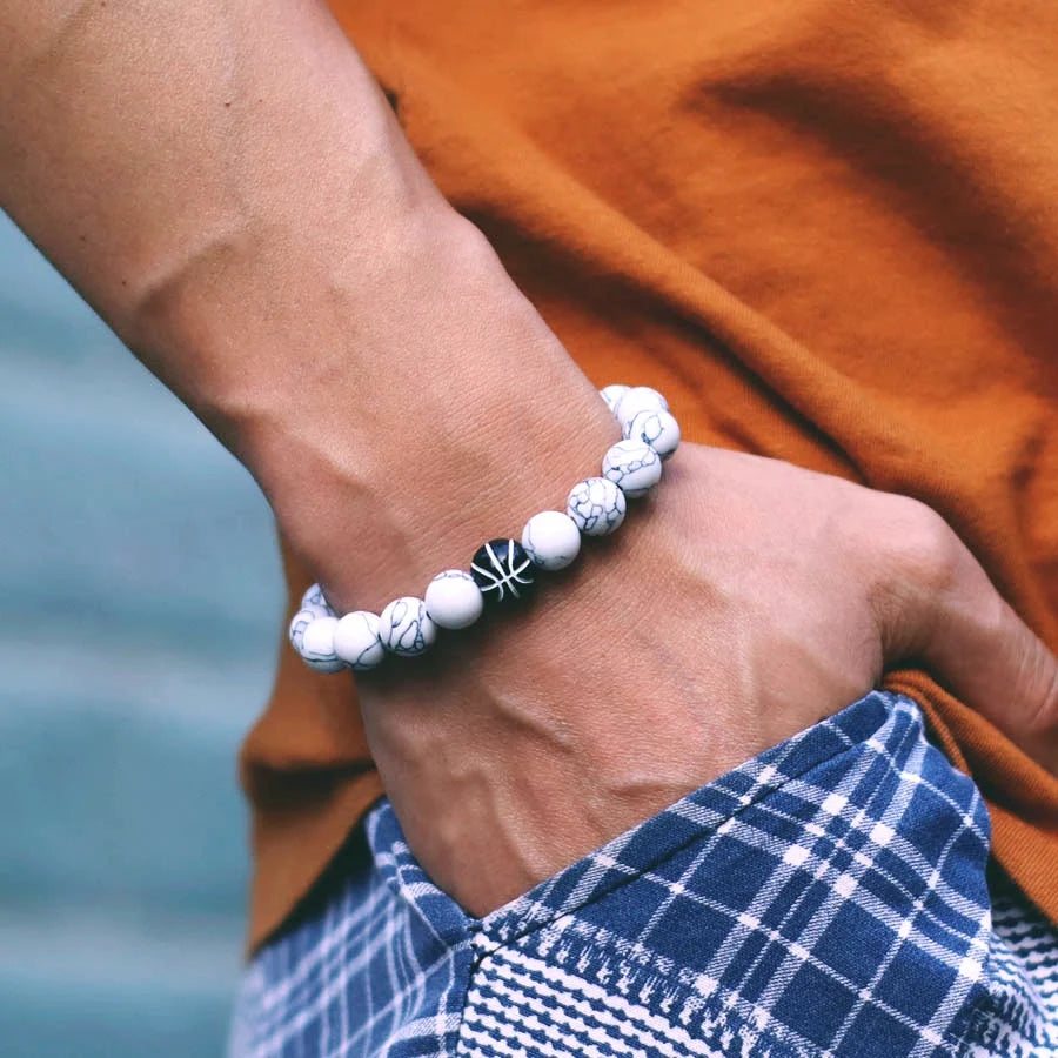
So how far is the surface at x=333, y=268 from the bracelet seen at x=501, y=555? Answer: 2.2 inches.
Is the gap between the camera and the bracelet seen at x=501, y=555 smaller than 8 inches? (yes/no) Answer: No.
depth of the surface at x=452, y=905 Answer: 11.9 inches.
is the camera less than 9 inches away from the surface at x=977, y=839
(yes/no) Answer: No.
